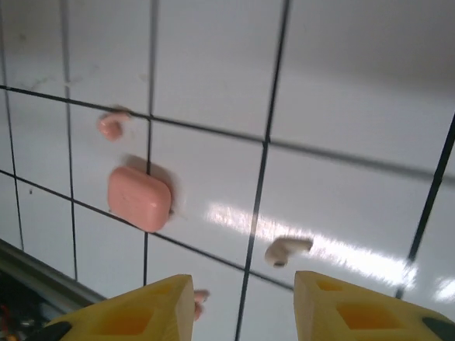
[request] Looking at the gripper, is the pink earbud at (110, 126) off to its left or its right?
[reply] Left
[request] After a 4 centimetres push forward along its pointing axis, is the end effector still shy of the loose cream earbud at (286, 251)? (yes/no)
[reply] Yes
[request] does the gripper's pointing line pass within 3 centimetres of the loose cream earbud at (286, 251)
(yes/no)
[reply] No
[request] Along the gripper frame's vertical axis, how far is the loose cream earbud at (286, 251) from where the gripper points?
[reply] Down 7.0 centimetres
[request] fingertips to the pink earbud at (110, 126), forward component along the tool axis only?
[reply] 17.5 centimetres
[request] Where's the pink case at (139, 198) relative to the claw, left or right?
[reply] Left
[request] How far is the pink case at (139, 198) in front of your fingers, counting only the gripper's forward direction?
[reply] 13.8 centimetres
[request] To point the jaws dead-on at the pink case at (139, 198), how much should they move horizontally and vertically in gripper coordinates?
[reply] Left 7.8 centimetres, down 5.1 centimetres
